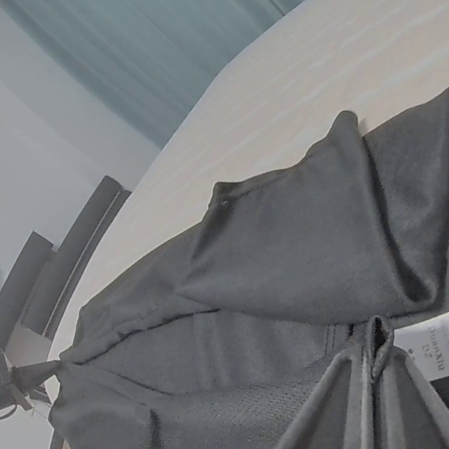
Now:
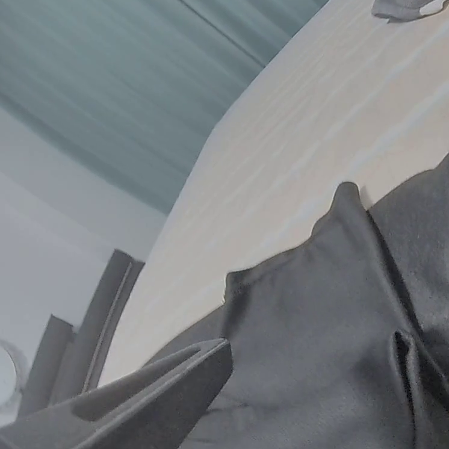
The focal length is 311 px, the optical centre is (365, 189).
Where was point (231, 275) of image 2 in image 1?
[219, 185]
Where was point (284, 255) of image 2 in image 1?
[274, 173]
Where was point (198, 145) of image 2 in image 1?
[205, 84]
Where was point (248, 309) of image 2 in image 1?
[229, 221]
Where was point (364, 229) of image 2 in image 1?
[357, 151]
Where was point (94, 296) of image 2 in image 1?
[79, 218]
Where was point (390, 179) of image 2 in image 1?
[391, 111]
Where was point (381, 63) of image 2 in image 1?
[401, 16]
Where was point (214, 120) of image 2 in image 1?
[226, 60]
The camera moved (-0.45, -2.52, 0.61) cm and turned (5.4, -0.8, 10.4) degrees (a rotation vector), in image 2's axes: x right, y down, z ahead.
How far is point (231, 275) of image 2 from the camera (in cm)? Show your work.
Same point in image 1: (219, 185)
Lens distortion: too large to triangulate
Estimated depth ~ 21.2 cm
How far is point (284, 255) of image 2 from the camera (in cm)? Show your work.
Same point in image 1: (274, 173)
Lens distortion: small
Without the rotation = (274, 173) rotated by (-5.4, 0.8, -10.4) degrees = (280, 218)
Shift in y = 218 - 255 = -37 px
Pixels from centre = 218 - 189 = 29 px
Depth = (focal length * move down - pixels from centre * move ahead) / shift = (311 * (-2.52) - 29 * 0.61) / (-37) = (-783.72 - 17.69) / (-37) = -801.41 / (-37) = 21.7 cm
